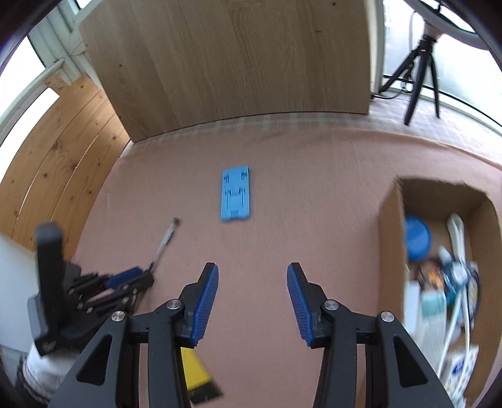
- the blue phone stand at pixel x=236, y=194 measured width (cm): 4
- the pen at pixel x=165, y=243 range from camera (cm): 24
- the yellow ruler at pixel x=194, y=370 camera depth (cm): 16
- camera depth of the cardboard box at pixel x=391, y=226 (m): 0.15
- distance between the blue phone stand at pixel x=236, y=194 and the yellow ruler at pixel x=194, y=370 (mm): 221
